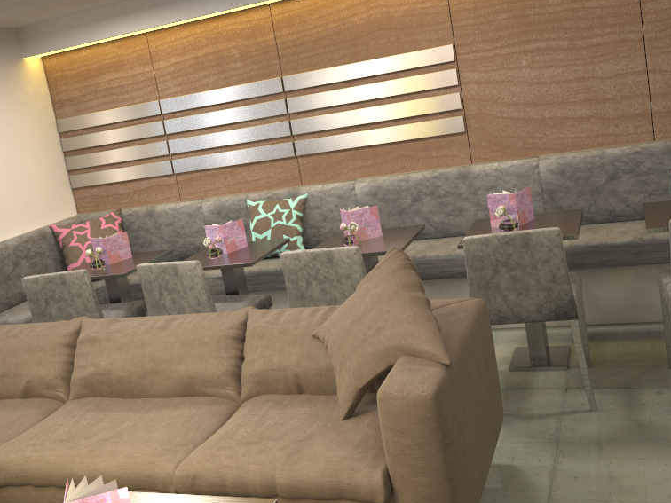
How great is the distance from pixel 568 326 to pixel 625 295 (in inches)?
12.6

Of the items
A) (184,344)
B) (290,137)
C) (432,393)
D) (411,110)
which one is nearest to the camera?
(432,393)

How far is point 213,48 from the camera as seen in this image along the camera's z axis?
4.91m

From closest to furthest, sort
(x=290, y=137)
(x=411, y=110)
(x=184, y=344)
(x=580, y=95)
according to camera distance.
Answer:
(x=184, y=344), (x=580, y=95), (x=411, y=110), (x=290, y=137)

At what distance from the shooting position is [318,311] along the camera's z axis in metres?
2.89

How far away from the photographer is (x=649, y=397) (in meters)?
3.25

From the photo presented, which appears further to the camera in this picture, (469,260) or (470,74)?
(470,74)

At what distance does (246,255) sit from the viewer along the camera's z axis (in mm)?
4082

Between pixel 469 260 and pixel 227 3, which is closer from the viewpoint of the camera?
pixel 469 260

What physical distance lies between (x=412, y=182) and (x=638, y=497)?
2336 millimetres

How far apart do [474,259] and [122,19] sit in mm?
2961

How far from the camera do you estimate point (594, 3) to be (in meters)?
4.15

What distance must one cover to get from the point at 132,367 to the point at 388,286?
1.13 metres

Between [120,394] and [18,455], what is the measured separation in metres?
0.46

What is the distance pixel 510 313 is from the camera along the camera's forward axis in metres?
3.21

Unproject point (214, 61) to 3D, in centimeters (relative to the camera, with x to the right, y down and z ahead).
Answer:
(-77, -121, 494)

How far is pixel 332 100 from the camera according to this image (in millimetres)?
4732

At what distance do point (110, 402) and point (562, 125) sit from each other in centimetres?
281

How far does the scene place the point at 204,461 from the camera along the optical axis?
8.03ft

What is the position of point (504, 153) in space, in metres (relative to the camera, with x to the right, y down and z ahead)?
(0.96, -0.56, 4.51)

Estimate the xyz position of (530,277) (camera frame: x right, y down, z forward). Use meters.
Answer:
(0.76, 0.10, 3.14)

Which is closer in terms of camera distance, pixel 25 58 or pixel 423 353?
pixel 423 353

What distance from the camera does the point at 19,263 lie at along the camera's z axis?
478 centimetres
